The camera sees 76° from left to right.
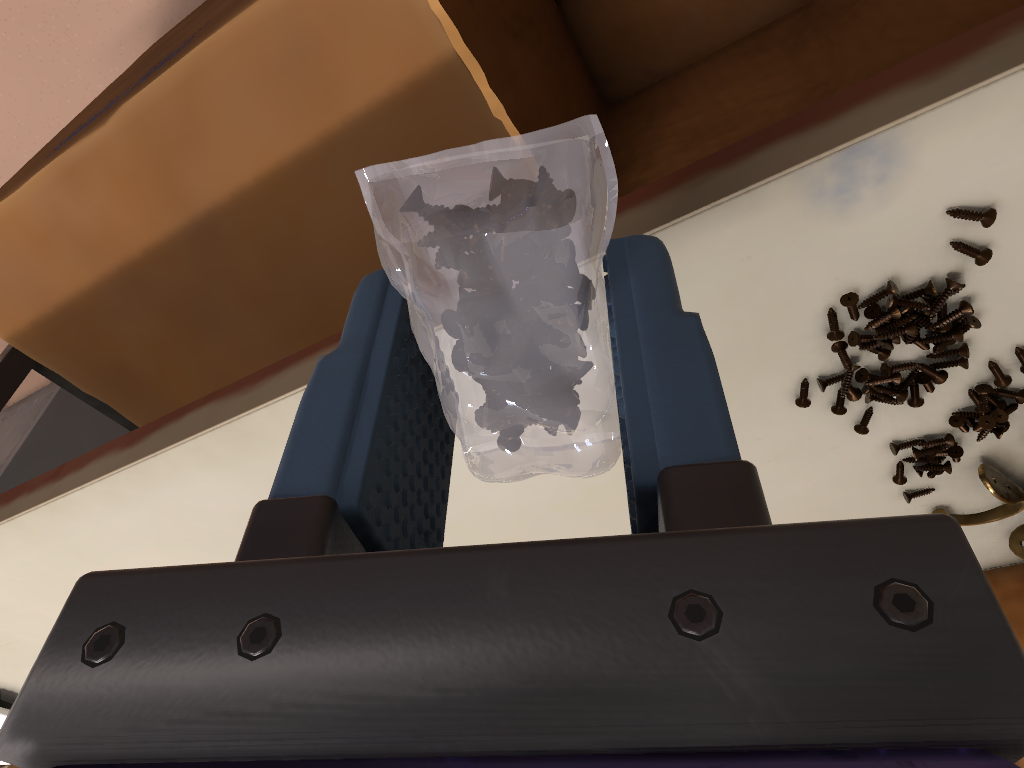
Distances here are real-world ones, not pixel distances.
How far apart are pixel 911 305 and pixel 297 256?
0.43 m

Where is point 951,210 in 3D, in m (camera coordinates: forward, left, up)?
(0.183, -0.123, 0.049)

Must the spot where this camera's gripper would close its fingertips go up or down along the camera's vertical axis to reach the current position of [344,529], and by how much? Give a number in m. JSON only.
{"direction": "down", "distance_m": 0.030}

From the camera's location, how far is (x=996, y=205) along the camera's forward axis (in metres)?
0.18

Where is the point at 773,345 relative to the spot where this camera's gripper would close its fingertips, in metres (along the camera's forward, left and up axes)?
(0.093, -0.087, 0.002)

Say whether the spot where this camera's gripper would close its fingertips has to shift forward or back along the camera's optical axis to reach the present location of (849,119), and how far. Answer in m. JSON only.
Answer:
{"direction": "forward", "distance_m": 0.045}

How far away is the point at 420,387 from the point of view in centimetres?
11.5

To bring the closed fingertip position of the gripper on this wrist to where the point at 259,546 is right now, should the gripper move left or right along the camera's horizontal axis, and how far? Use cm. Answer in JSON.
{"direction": "left", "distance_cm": 3.3}

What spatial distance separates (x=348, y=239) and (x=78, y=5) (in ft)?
2.20

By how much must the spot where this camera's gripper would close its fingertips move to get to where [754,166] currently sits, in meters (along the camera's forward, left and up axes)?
(0.054, -0.066, 0.051)

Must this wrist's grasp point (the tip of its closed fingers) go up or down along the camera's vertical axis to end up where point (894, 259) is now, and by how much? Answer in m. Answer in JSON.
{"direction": "up", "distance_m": 0.026}

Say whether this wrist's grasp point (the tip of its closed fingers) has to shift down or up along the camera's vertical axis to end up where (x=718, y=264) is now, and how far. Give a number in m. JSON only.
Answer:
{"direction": "up", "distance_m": 0.025}

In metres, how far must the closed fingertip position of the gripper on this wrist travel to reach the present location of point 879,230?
0.12

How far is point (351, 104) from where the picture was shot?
420 millimetres

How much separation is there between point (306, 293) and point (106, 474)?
0.881 feet

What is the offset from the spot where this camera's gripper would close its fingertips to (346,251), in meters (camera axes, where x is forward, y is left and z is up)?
(0.373, 0.130, 0.091)

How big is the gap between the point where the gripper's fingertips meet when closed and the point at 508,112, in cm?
17.1

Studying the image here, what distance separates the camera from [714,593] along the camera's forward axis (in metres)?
0.06

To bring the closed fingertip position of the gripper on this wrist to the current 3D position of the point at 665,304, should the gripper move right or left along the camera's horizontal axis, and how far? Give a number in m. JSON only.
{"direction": "right", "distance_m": 0.021}

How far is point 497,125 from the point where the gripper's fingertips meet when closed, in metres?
0.34
